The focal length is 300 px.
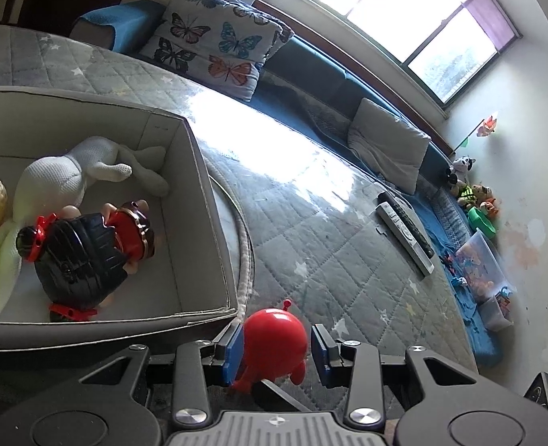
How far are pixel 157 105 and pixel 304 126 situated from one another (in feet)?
4.312

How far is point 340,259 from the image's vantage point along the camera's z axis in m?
0.360

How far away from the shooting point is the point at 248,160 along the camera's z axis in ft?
1.279

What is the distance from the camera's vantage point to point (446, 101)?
2.510m

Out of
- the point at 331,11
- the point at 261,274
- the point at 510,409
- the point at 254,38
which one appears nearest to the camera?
the point at 510,409

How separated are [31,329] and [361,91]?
78.27 inches

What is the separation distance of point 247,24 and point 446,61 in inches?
84.16

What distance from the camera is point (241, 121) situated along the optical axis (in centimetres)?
45.6

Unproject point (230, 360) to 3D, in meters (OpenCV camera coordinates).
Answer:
(-0.016, 0.049, 0.100)

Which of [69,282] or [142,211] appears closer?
[69,282]

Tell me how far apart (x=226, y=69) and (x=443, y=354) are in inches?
55.62

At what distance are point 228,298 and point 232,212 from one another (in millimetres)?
167

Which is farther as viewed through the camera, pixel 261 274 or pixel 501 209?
pixel 501 209

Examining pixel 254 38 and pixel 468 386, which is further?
pixel 254 38

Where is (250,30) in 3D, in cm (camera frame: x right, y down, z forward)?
(-11.8, -96.6, 126.8)

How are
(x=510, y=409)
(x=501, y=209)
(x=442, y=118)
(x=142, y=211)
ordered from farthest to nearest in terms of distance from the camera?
(x=442, y=118)
(x=501, y=209)
(x=142, y=211)
(x=510, y=409)

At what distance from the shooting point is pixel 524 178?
1614 millimetres

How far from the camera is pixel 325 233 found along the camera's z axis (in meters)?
0.379

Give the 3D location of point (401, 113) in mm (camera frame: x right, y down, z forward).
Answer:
(921, -825, 1956)

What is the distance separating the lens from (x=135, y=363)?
76mm

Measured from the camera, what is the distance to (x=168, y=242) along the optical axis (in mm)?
234

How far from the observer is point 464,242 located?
5.618ft

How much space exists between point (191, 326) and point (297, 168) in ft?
1.160
